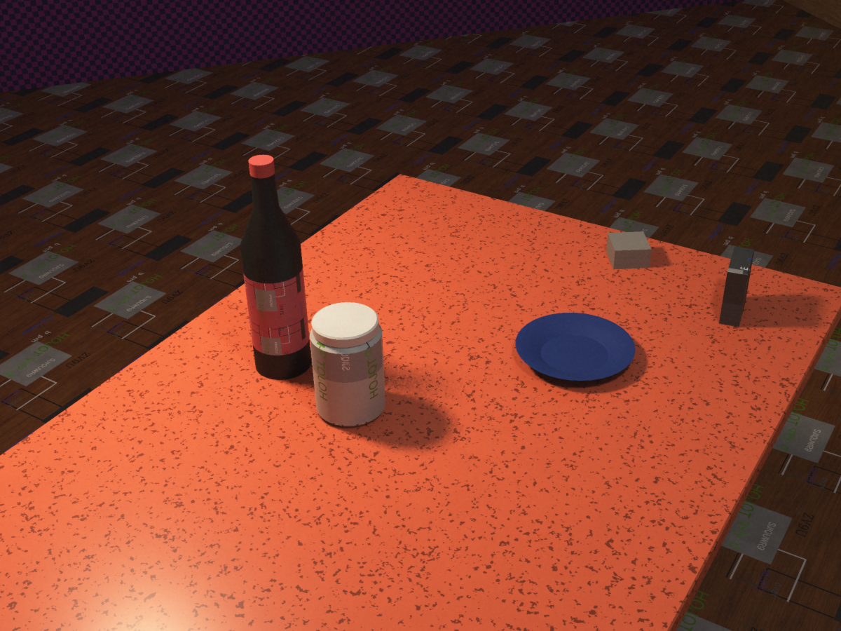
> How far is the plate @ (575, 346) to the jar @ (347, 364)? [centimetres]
35 cm
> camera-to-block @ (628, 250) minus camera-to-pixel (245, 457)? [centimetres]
33 cm
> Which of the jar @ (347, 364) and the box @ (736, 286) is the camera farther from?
the box
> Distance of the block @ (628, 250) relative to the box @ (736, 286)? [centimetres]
20 cm
